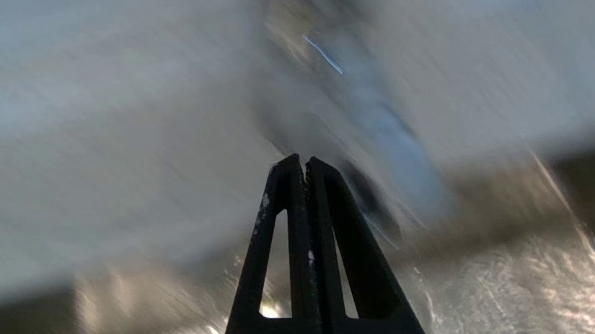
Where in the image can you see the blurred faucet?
(371, 116)

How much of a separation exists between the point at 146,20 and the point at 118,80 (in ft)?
0.119

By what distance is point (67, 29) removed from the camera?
25.6 cm

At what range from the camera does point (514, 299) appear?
0.414 meters

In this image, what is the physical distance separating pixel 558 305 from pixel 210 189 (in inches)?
13.07

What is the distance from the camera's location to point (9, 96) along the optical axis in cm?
25.9

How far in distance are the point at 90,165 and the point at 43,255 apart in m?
0.053

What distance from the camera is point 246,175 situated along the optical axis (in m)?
0.244

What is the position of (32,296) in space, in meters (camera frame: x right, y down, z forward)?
(-0.137, 0.067, 0.230)

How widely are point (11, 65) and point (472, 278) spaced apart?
0.390 m

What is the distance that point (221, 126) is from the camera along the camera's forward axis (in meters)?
0.254

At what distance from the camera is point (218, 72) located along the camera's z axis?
0.868 ft

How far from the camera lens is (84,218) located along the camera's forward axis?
235mm

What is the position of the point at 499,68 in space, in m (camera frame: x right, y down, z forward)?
(0.107, -0.053, 0.261)

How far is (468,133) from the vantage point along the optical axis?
244mm
